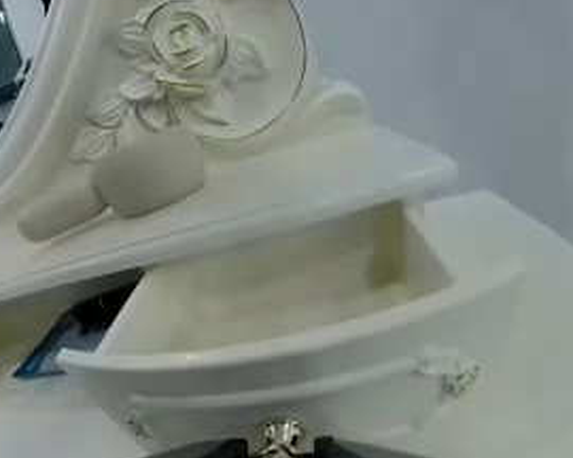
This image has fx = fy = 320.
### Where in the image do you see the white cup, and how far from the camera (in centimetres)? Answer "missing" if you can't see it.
missing

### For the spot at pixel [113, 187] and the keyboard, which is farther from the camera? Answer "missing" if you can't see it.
missing

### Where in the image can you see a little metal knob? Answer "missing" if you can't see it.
[276, 456]

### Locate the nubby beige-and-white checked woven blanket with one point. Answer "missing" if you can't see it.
missing

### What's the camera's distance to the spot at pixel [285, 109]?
24.3 cm.

